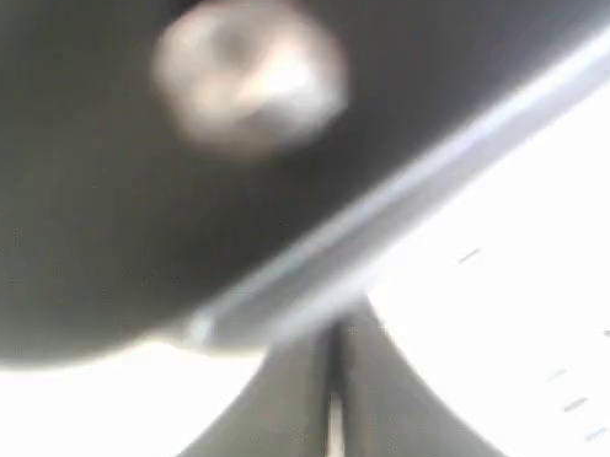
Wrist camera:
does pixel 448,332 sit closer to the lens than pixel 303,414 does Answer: no
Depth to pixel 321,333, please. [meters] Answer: 0.110 m
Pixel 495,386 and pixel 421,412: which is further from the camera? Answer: pixel 495,386
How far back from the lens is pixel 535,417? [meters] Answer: 0.120 m
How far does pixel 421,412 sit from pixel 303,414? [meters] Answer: 0.016 m
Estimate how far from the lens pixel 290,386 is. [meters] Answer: 0.090 m
